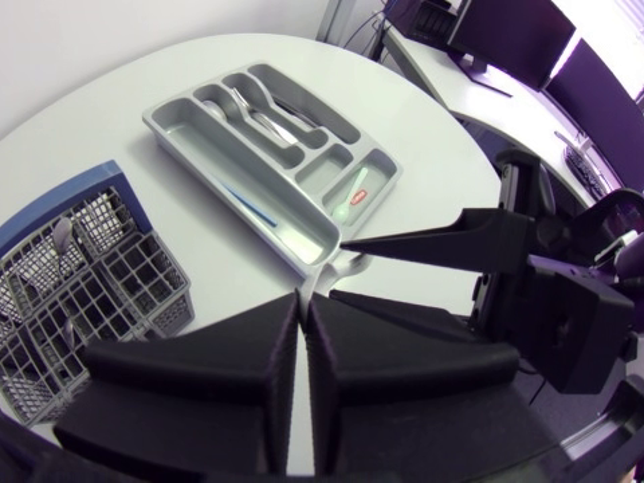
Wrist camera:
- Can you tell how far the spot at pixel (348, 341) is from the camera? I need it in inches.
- Somewhere near 2.2 inches.
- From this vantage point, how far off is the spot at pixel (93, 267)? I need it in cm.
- Estimated at 20.8 centimetres.
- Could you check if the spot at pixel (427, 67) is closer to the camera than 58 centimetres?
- No
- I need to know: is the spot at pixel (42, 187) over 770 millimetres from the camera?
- No
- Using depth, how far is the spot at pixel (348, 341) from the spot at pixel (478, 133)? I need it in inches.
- It comes to 85.8 inches.
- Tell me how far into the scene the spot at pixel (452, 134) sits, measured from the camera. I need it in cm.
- Somewhere near 71.7 centimetres.
